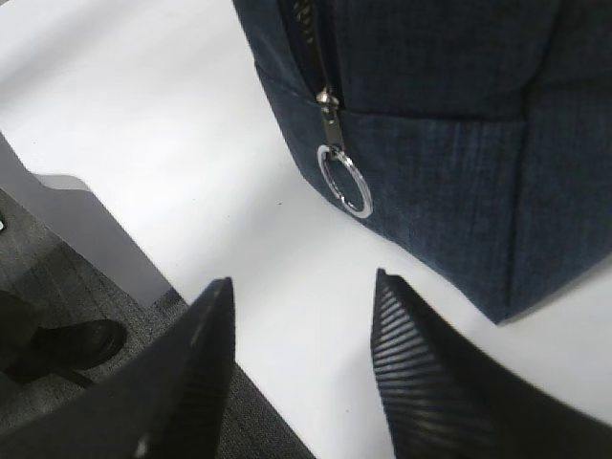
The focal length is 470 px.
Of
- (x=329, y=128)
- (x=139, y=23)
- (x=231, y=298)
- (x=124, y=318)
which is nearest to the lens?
(x=231, y=298)

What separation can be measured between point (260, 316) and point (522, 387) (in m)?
0.165

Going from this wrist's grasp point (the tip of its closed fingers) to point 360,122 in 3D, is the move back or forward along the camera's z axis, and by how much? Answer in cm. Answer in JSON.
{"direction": "forward", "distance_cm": 3.4}

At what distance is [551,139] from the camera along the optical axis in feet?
0.425

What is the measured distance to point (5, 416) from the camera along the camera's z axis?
3.695 feet

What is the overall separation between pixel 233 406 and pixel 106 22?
0.768m

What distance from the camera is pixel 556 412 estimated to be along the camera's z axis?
0.066m

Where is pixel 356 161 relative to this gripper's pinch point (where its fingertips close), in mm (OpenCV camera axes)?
(19, -45, 54)

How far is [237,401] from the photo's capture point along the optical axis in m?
0.983

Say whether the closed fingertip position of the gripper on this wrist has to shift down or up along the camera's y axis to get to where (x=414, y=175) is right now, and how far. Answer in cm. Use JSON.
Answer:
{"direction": "up", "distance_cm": 3.8}

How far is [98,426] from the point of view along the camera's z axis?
62mm

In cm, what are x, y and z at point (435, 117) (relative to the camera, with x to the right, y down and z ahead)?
(3.7, -2.8, 13.6)

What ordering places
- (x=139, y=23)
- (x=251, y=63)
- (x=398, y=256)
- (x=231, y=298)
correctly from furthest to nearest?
(x=139, y=23), (x=251, y=63), (x=398, y=256), (x=231, y=298)

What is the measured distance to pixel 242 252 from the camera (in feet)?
0.832

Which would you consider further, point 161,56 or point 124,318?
point 124,318

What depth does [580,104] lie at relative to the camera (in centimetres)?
12.1

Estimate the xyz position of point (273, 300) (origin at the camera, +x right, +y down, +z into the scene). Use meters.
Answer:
(-0.017, 0.043, 0.230)

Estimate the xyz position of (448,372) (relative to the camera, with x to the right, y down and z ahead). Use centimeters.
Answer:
(2.3, 2.6, 7.7)

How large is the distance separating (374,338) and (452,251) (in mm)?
69

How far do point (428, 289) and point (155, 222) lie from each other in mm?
169

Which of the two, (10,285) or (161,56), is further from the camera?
(10,285)

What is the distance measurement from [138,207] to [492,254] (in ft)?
0.727

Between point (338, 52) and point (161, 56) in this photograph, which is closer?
point (338, 52)

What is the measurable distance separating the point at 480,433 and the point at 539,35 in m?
0.086

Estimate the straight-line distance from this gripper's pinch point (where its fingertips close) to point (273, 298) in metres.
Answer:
0.112

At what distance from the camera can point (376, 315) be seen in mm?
115

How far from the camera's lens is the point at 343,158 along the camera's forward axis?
7.03 inches
